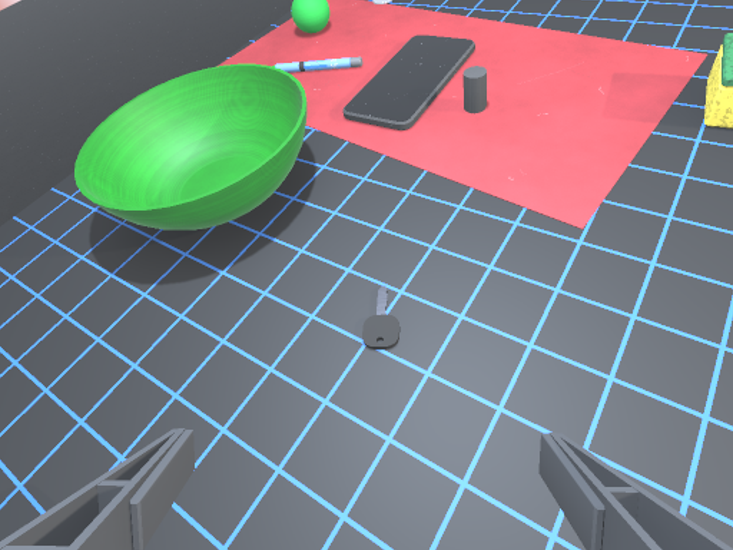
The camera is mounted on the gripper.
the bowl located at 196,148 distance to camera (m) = 0.406
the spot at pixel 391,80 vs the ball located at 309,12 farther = ball located at 309,12
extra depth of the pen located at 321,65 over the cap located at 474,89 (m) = 0.101
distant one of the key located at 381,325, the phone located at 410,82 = phone
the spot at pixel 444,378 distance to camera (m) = 0.249
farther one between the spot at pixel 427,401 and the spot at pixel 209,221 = spot at pixel 209,221
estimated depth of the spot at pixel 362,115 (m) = 0.398
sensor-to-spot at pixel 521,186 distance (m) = 0.324
